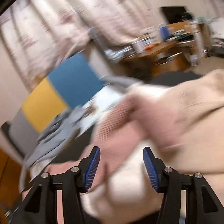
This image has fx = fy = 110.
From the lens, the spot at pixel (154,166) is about 0.080 m away.
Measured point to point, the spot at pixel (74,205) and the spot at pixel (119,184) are 0.133 m apart.
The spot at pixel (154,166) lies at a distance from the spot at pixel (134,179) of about 0.087 m.
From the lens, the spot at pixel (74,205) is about 0.041 m away.
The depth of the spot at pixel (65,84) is 0.831 m.
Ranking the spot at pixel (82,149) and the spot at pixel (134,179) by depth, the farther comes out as the spot at pixel (82,149).
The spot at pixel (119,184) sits 0.149 m from the camera.
